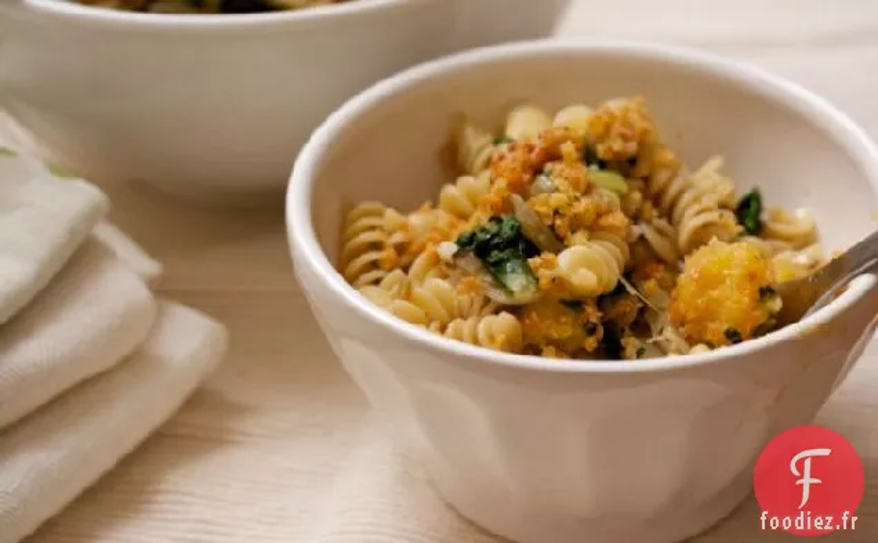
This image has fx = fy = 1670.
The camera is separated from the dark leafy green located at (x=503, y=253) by 37 centimetres.
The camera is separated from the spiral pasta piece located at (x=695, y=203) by 40 centimetres.
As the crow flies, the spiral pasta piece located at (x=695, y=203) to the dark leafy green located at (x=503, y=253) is 5 centimetres.
